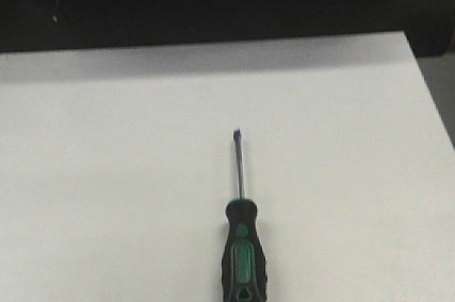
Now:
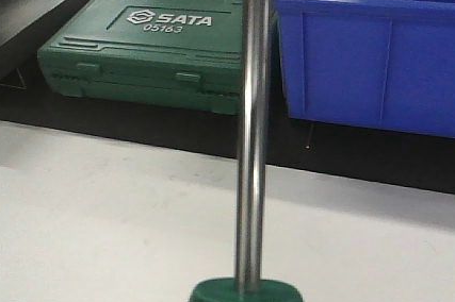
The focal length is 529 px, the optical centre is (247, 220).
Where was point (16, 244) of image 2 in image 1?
out of view
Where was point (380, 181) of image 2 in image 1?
[150, 44]
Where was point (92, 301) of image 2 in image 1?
out of view
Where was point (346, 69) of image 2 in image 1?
out of view
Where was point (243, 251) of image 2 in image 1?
moved
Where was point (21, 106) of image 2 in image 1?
out of view
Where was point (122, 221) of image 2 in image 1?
out of view
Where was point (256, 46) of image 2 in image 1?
out of view
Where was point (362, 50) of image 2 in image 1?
out of view
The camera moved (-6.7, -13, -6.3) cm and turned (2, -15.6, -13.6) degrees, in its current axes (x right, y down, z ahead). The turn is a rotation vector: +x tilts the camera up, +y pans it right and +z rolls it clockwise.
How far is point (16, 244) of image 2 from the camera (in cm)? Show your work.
Same point in image 1: out of view, so can't triangulate
Depth by eye: about 65.2 cm
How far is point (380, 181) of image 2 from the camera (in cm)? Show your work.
Same point in image 1: (150, 44)
Lens distortion: small
With the camera's turn undone = (150, 44) rotated by (-2, 15.6, 13.6) degrees = (336, 64)
Parallax in y = 64 - 181 = -117 px
Pixels from centre = 64 - 220 = -156 px
Depth = (focal length * move down - pixels from centre * move ahead) / parallax = (529 * (-13) - (-156) * (-6.3)) / (-117) = (-6877 - 982.8) / (-117) = -7859.8 / (-117) = 67.2 cm
